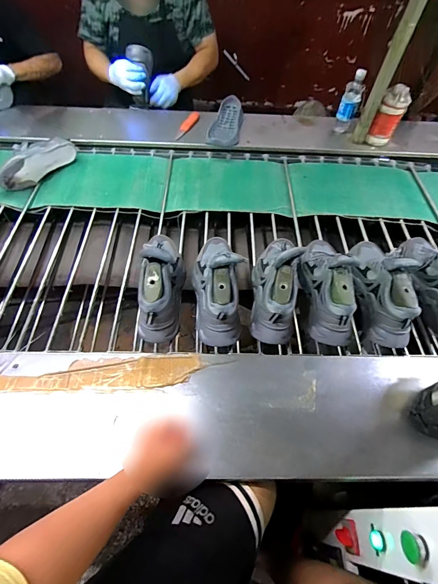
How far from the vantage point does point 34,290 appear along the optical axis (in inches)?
48.58

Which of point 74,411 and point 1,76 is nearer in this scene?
point 74,411

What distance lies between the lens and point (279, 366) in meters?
0.693

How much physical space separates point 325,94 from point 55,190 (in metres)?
2.109

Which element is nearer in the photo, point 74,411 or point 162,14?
point 74,411

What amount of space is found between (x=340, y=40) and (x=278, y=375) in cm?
233.3

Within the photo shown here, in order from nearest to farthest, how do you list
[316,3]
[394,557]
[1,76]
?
[394,557] < [1,76] < [316,3]

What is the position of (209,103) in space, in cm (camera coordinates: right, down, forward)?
(-6.9, -131.2, 222.3)

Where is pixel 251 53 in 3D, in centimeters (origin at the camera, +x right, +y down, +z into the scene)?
(21.5, -156.0, 208.7)

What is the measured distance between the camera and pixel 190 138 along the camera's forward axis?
1190 millimetres

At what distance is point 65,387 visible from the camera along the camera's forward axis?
0.661 m

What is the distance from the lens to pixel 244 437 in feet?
2.040

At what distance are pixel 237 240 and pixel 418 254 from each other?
736mm

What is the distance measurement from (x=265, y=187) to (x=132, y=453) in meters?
0.876

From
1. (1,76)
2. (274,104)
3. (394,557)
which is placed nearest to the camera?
(394,557)

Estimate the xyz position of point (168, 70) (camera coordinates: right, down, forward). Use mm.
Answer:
(-216, -947, 1364)

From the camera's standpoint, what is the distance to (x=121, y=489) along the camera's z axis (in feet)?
1.627

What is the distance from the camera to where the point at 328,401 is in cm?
65.7

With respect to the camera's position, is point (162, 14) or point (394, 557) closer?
point (394, 557)

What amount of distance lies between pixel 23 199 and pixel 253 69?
74.07 inches

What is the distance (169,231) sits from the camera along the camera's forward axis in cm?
138.4

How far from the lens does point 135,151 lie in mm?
1169

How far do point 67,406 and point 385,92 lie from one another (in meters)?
1.307
